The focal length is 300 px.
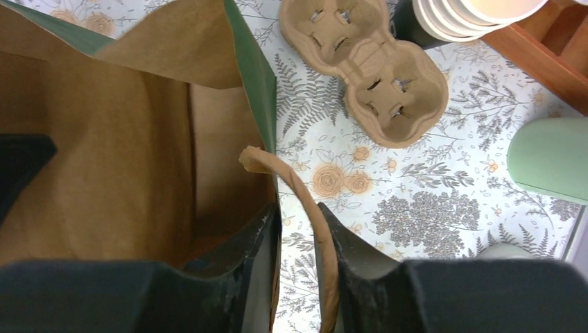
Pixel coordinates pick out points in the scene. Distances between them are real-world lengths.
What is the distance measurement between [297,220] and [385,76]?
216 mm

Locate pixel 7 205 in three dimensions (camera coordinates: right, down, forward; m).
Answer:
(-0.135, 0.017, 0.138)

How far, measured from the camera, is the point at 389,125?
1.233ft

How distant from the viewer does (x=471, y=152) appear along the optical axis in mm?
409

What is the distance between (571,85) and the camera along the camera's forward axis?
372mm

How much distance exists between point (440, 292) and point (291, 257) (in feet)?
1.299

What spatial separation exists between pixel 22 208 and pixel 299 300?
1.138ft

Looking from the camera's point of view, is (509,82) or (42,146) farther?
(509,82)

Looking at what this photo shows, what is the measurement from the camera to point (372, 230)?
0.415 metres

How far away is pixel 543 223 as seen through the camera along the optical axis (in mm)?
434

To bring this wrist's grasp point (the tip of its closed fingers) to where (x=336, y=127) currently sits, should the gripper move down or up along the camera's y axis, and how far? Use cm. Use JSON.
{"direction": "up", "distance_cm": 7.3}

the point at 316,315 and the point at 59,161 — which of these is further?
the point at 316,315

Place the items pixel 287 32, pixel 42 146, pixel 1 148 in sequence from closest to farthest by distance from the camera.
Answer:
pixel 1 148, pixel 42 146, pixel 287 32

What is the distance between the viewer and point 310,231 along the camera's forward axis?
16.04 inches

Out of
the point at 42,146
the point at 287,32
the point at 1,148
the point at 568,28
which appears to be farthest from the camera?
the point at 568,28

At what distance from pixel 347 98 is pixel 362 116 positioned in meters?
0.026

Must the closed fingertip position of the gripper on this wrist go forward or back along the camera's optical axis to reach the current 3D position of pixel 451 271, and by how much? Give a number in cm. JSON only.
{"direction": "back", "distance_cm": 11.7}

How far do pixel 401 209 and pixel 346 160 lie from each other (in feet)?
0.344

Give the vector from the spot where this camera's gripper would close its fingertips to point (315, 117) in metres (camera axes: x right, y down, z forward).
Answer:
(0.024, -0.086, 0.236)

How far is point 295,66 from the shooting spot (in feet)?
1.227

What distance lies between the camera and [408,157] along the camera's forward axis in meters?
0.403

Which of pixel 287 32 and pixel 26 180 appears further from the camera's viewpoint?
pixel 287 32

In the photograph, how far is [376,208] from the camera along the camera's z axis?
0.410 meters

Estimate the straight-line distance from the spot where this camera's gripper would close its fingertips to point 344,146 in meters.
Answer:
0.257

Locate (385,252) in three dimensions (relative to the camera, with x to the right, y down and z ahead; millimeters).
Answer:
(125, 116, 421)

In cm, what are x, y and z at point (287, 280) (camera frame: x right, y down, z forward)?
(-1.3, 15.4, 41.7)

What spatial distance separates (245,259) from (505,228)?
478mm
